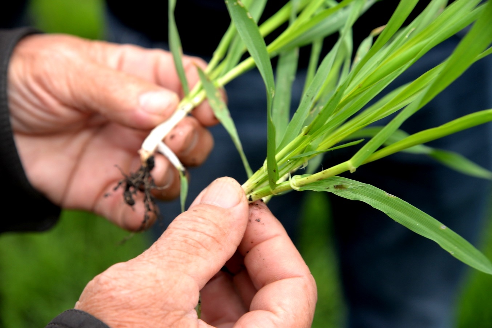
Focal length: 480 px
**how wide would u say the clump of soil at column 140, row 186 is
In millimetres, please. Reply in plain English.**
The clump of soil at column 140, row 186 has a width of 25 millimeters.

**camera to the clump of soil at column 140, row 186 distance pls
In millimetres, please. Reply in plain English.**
The picture puts the clump of soil at column 140, row 186 at a depth of 255 millimeters.

